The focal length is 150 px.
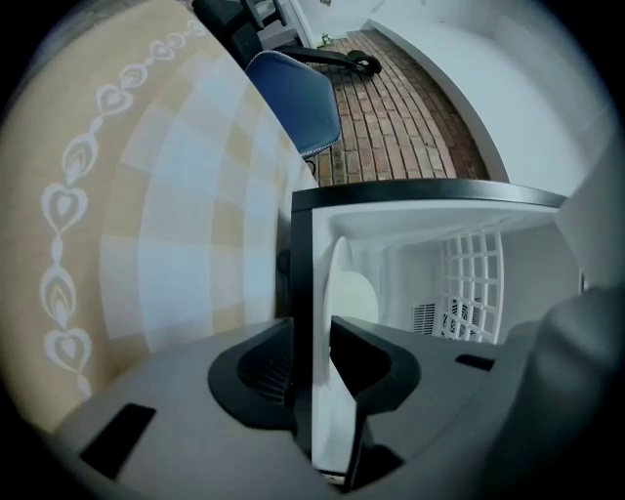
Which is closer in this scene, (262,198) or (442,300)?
(262,198)

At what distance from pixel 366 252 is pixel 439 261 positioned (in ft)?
0.523

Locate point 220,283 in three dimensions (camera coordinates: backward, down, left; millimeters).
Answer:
(-85, 23, 60)

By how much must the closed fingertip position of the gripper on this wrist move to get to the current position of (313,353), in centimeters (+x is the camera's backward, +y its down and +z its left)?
(-1.2, 4.6, 0.6)

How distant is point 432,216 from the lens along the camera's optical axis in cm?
11.4

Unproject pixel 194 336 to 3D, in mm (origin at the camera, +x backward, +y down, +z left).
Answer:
(-63, 50, 67)

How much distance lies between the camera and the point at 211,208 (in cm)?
8.1

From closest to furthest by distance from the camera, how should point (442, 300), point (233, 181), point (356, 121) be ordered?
point (233, 181) → point (442, 300) → point (356, 121)

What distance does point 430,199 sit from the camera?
3.92 inches

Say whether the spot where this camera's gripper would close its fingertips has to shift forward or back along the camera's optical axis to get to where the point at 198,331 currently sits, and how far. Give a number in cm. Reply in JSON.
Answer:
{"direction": "back", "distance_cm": 4.4}

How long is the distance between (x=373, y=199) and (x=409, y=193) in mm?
31

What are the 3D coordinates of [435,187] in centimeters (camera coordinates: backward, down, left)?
(-9.8, -5.2, -10.4)

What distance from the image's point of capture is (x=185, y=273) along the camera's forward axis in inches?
2.51

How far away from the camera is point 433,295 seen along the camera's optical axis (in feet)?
0.826

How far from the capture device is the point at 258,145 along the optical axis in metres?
0.122

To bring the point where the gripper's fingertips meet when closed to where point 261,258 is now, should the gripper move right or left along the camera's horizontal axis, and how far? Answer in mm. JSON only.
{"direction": "left", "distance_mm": 54}

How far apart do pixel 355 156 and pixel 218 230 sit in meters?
0.620

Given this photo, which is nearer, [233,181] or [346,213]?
[233,181]

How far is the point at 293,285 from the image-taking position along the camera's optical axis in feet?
0.409

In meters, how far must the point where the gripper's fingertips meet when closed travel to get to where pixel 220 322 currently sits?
0.074

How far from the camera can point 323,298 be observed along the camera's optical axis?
12.6 cm

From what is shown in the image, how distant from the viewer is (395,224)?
138 mm

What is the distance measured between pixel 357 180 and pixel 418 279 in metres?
0.418

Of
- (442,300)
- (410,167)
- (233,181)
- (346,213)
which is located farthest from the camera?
(410,167)

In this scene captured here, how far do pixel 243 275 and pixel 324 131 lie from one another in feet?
1.473

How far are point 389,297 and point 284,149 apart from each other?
12.92 inches

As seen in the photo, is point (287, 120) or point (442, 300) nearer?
point (442, 300)
